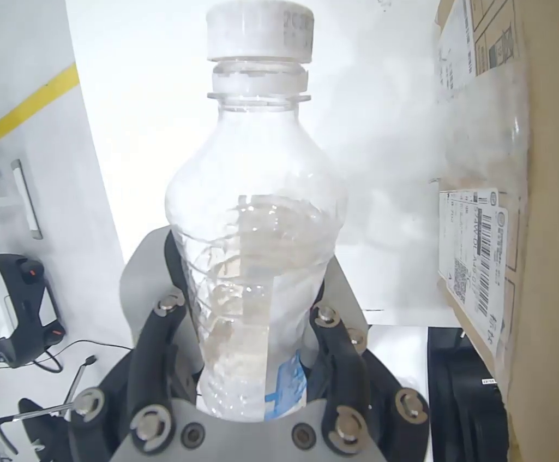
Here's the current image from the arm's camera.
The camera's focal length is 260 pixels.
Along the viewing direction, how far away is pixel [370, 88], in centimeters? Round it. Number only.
25
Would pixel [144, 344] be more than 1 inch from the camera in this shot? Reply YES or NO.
YES
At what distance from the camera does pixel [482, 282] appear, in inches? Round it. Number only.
6
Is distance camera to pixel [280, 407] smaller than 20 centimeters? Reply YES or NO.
YES
